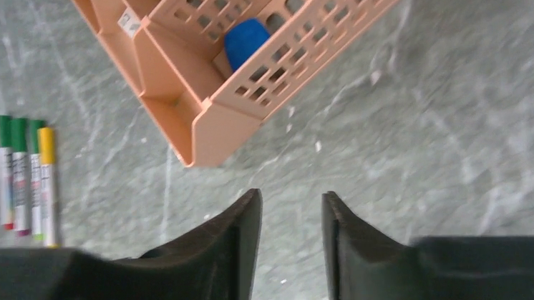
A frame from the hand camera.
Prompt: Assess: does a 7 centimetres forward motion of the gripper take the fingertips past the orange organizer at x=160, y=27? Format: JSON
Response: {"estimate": false}

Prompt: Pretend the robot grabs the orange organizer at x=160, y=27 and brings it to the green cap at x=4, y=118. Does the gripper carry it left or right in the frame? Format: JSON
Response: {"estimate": "left"}

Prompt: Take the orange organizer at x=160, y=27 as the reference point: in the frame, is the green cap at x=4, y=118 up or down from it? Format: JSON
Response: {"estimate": "down"}

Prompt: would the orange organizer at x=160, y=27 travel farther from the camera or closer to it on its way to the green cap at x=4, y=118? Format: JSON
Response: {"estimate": "farther"}

